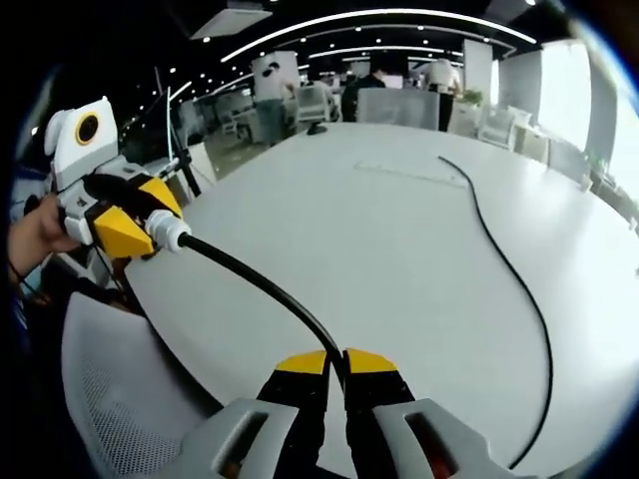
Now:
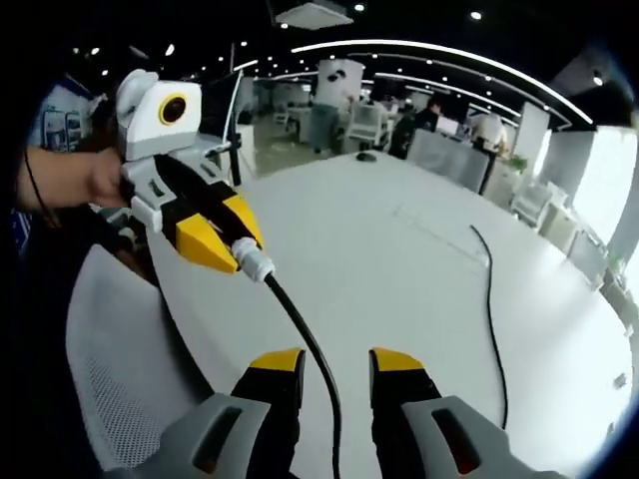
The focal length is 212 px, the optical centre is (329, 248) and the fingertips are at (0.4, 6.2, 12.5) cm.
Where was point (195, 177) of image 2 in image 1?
[116, 179]
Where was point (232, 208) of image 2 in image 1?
[146, 189]
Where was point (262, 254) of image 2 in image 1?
[174, 220]
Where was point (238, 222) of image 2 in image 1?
[152, 199]
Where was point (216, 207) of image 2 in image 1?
[132, 195]
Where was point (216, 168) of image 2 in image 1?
[137, 167]
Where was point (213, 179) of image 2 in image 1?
[131, 174]
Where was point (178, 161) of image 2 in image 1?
[103, 174]
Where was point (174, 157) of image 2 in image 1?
[99, 172]
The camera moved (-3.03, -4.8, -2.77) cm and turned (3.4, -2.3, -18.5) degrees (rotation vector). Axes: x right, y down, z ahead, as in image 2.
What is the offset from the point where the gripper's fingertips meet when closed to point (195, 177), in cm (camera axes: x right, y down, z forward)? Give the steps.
Same point in image 1: (116, 179)
Lens distortion: too large to triangulate
Depth ≈ 14.2 cm
Right of the camera ≈ -11.1 cm
Down from the camera ≈ -5.9 cm
Offset = (right, down, depth) - fingertips = (-11.1, -5.9, 14.2) - (0.4, 6.2, 12.5) = (-11.5, -12.1, 1.7) cm
Is that point where the fingertips would close? no
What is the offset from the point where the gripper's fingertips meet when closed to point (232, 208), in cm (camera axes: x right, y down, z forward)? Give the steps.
Same point in image 1: (146, 189)
Lens distortion: too large to triangulate
Depth ≈ 14.3 cm
Right of the camera ≈ -7.2 cm
Down from the camera ≈ -3.0 cm
Offset = (right, down, depth) - fingertips = (-7.2, -3.0, 14.3) - (0.4, 6.2, 12.5) = (-7.6, -9.2, 1.8) cm
Is that point where the fingertips would close? no
